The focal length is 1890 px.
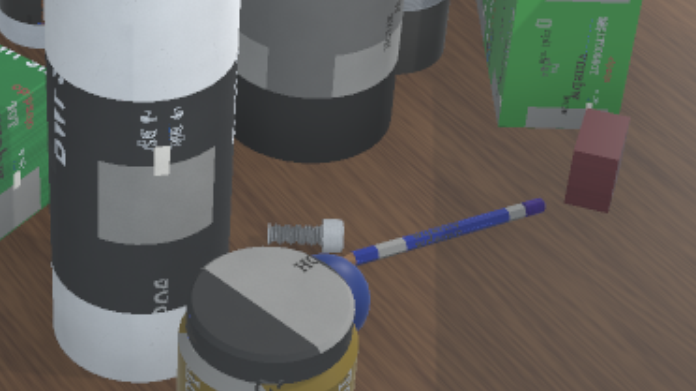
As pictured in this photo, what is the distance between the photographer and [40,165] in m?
0.869

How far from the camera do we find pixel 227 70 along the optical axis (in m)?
0.728

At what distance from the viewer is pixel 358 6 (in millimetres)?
875

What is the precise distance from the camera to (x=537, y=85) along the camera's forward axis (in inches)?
37.23

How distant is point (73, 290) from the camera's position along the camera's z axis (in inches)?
30.88

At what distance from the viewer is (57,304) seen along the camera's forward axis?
0.806 meters
